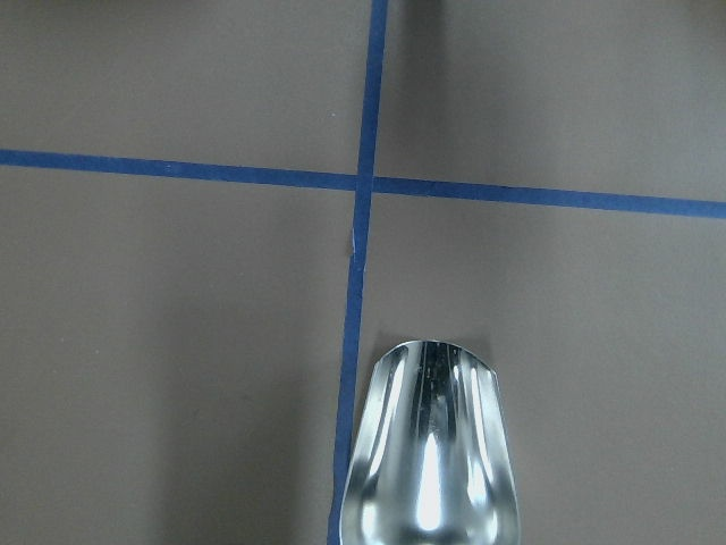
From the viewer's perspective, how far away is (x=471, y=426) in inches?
12.29

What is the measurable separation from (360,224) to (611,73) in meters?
0.188

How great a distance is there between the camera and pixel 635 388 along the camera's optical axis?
33.1 centimetres

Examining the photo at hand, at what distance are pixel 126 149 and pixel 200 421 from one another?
0.591 feet

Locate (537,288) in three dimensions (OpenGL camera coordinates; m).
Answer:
(0.110, -0.012, -0.332)

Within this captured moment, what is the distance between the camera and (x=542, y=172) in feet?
1.093

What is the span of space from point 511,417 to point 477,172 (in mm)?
157

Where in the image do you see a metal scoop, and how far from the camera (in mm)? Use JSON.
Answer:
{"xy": [436, 455], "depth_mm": 309}

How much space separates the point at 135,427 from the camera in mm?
332

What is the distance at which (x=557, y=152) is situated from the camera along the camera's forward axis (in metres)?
0.333

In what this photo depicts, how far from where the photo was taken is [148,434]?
0.332 meters

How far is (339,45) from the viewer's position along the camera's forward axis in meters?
0.335

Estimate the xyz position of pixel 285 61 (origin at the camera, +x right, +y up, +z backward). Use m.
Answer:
(-0.050, 0.133, -0.335)

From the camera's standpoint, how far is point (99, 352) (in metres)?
0.333

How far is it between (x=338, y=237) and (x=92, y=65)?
0.634ft
